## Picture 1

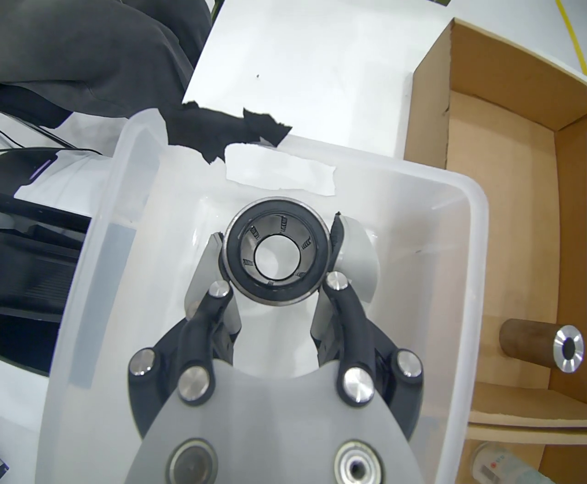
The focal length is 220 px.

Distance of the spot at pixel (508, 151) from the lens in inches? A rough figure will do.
9

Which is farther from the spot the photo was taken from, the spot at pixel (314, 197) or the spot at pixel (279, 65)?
spot at pixel (279, 65)

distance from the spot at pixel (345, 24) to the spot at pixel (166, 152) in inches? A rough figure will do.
11

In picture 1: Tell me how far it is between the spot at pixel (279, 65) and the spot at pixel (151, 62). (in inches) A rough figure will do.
9

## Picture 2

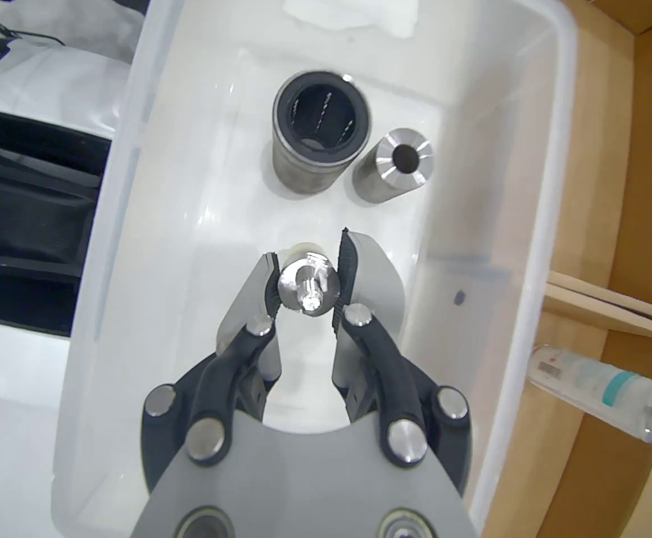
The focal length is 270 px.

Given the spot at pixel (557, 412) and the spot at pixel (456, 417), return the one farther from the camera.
spot at pixel (557, 412)

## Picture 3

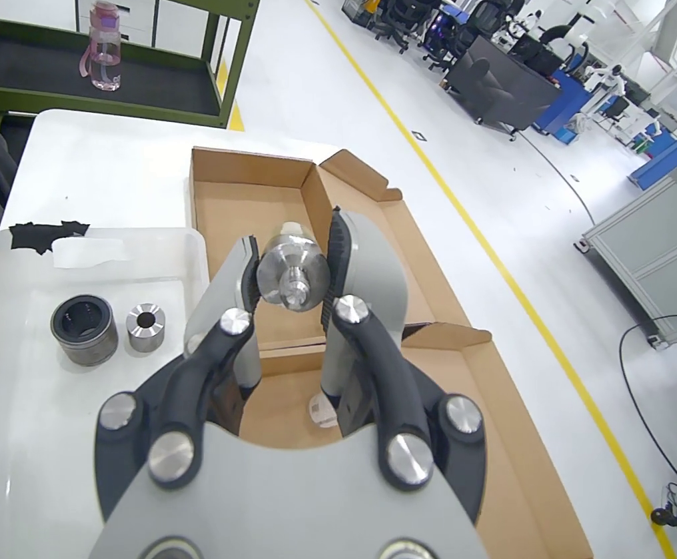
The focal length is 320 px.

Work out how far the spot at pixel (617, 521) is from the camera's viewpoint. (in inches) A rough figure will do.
54

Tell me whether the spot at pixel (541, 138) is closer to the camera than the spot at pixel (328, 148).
no

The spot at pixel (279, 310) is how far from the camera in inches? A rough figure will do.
18

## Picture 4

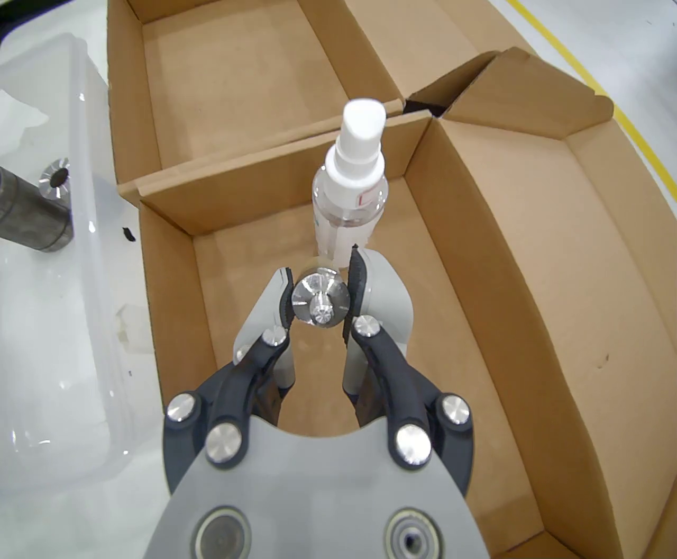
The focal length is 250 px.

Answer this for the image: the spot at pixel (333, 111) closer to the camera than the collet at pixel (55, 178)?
no

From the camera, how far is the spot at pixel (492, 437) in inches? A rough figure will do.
7

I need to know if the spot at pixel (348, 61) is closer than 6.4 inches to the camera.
no

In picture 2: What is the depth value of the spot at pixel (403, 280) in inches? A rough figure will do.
9

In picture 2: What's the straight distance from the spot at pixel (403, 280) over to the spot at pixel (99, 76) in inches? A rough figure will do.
21

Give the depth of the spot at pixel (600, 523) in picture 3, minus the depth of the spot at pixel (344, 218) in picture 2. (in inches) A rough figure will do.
44

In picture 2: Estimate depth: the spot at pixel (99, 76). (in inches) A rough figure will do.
14

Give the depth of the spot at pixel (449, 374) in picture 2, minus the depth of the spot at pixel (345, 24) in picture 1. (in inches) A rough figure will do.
-3

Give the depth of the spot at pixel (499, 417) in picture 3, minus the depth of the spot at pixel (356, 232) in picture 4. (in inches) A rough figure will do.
16

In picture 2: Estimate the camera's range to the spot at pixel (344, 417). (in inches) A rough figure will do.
9

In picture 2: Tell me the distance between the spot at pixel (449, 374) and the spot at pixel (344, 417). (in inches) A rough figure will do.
4

